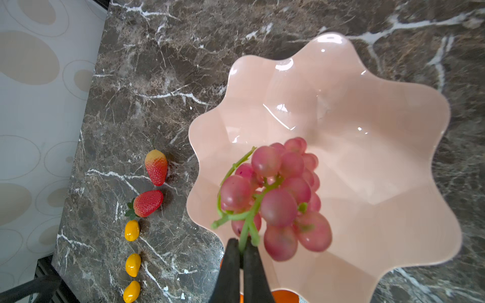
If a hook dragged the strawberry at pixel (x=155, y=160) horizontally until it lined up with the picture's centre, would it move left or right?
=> right
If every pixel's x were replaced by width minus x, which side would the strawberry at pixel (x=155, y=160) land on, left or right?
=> right
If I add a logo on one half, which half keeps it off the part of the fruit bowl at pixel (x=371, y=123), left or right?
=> left
